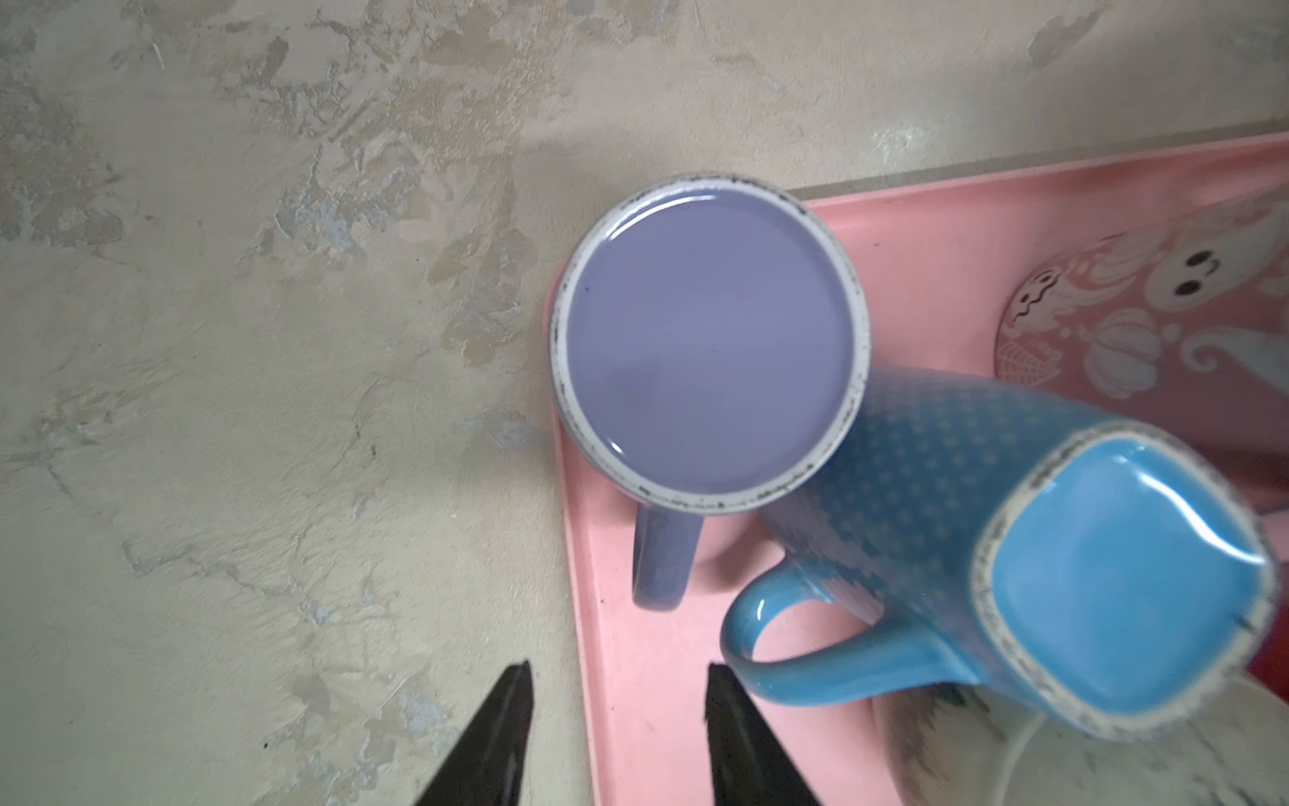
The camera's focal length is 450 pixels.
If I put my fingers on the right side of the blue mug at x=1116, y=586, from the camera's view, are they between the blue mug at x=1116, y=586 and the purple mug at x=711, y=342?
=> no
Hit the blue mug at x=1116, y=586 sideways toward the farthest side edge of the frame. Which way is that, right or left?
=> left
